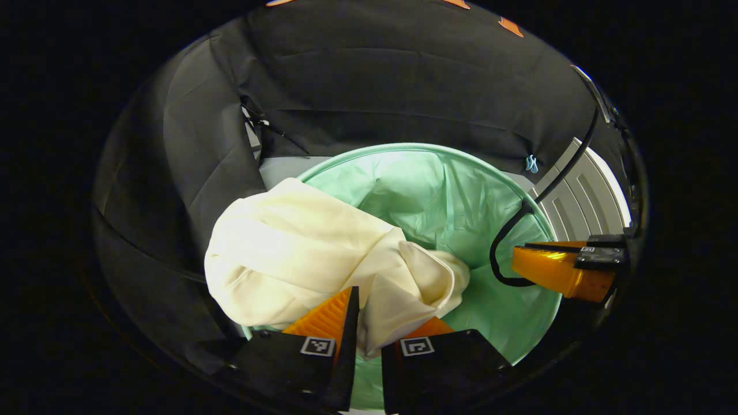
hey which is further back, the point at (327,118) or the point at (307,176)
point at (327,118)

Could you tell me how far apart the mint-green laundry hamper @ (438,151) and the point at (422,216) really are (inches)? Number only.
6.0

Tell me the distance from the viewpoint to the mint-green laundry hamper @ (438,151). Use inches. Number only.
10.2

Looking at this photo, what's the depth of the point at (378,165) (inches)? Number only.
10.6

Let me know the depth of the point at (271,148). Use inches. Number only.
37.4

